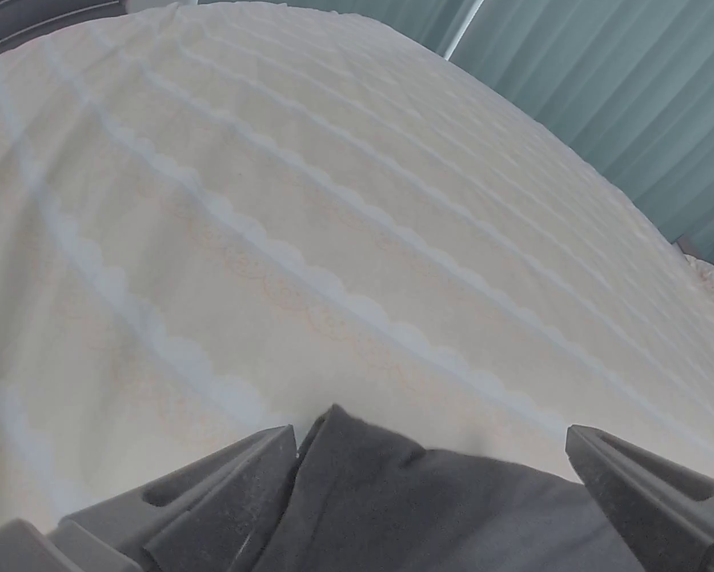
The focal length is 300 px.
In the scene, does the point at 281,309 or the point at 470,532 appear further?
the point at 281,309

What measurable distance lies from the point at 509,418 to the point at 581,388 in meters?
0.088

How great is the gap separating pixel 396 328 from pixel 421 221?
0.103m

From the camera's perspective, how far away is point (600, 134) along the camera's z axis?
862 mm

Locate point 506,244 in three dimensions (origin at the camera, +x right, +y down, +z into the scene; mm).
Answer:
(139, -40, 253)

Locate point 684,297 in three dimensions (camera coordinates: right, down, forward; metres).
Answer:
(0.747, 0.026, 0.421)

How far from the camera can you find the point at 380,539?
95 millimetres

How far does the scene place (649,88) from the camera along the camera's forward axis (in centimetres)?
63.9

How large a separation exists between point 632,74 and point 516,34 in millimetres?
484

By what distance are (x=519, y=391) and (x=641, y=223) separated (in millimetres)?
863

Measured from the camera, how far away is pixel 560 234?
0.314 metres

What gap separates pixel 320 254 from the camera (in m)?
0.180

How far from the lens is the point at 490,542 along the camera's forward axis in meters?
0.100

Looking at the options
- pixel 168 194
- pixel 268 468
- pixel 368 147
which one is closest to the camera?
pixel 268 468

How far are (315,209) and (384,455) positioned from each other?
15.4 centimetres

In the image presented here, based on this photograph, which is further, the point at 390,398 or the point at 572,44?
the point at 572,44

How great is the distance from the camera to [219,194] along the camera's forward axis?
182mm

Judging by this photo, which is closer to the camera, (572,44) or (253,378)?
(253,378)

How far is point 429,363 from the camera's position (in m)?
0.158

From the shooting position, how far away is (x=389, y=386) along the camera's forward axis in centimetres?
14.4

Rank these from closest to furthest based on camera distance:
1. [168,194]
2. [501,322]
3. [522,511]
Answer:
1. [522,511]
2. [168,194]
3. [501,322]

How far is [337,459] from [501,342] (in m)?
0.131

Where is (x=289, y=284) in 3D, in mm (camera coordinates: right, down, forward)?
(-36, -1, 162)
